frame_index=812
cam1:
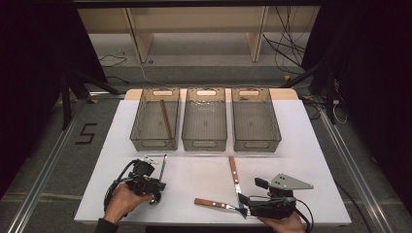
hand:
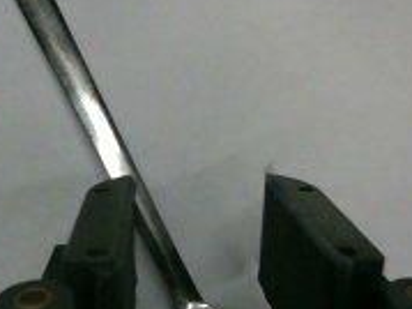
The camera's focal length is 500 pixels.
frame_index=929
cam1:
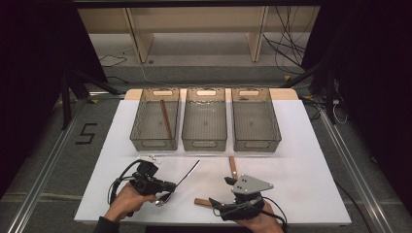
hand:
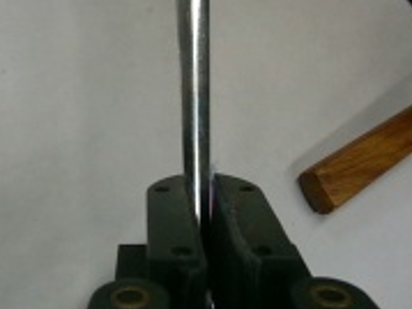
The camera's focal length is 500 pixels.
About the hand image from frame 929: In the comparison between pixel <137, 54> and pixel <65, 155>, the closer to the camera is pixel <65, 155>.
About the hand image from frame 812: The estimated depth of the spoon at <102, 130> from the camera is 11.3 centimetres.
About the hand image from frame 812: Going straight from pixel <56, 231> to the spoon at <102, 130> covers 2.5 centimetres.
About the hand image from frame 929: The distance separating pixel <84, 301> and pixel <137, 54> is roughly 7.7 centimetres.
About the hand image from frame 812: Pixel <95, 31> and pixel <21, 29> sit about 1.7 centimetres from each other.
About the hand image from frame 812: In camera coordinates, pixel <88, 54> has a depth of 11.5 centimetres.
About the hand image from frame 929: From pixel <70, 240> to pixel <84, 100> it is 4.1 centimetres.
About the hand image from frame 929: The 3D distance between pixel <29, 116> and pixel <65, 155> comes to 1.4 centimetres.
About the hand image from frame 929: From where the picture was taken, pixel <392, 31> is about 23.4 centimetres away.
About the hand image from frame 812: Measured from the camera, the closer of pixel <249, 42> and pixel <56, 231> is pixel <56, 231>.
